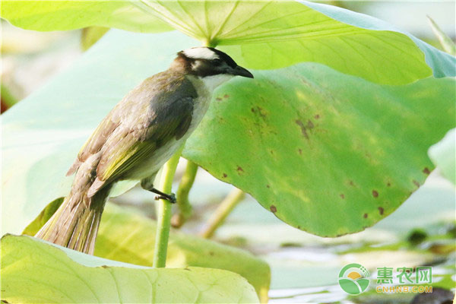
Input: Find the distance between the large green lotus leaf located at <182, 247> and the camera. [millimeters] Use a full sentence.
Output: The camera sees the large green lotus leaf located at <182, 247> at a depth of 819 millimeters.
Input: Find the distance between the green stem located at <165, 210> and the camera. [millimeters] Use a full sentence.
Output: The camera sees the green stem located at <165, 210> at a depth of 673 millimeters.
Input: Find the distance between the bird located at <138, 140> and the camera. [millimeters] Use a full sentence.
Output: The camera sees the bird located at <138, 140> at a depth of 659 millimeters.
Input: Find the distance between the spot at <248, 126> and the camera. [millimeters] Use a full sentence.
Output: The camera sees the spot at <248, 126> at a depth of 731 millimeters.
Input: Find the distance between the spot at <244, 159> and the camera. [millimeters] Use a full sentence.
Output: The camera sees the spot at <244, 159> at a depth of 710 millimeters.
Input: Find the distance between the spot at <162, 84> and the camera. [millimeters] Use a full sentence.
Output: The camera sees the spot at <162, 84> at a depth of 693 millimeters.
